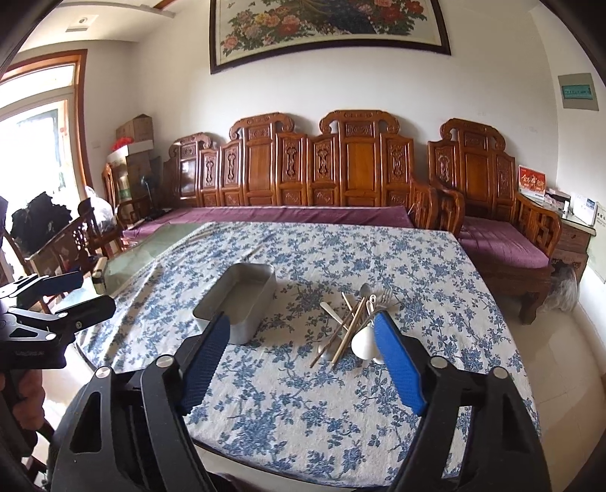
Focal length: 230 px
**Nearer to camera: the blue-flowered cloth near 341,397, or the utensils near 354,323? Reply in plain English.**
The blue-flowered cloth is closer.

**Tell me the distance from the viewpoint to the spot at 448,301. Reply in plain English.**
The spot at 448,301 sits about 17.6 inches away.

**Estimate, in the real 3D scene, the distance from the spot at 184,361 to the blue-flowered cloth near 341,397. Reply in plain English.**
Straight line: 11.6 inches.

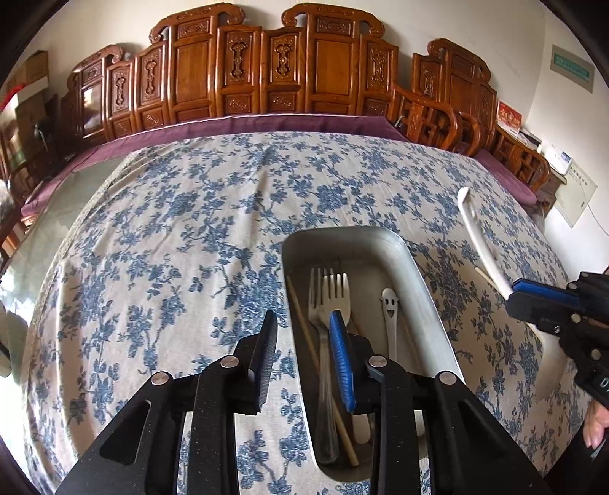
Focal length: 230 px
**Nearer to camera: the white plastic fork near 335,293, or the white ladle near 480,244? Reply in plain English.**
The white ladle is closer.

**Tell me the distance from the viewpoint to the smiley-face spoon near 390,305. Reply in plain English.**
The smiley-face spoon near 390,305 sits about 8.9 inches away.

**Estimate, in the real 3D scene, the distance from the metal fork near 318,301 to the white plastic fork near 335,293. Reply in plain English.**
Straight line: 0.7 inches.

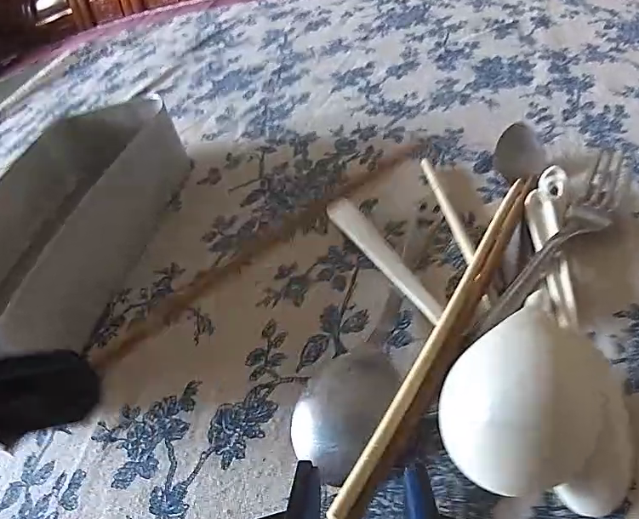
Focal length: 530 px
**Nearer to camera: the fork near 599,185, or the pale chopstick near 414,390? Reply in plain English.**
The pale chopstick is closer.

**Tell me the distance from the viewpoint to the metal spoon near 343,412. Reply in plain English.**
The metal spoon near 343,412 sits about 7.3 inches away.

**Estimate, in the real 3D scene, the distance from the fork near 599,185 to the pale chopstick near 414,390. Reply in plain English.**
Straight line: 6.5 inches.

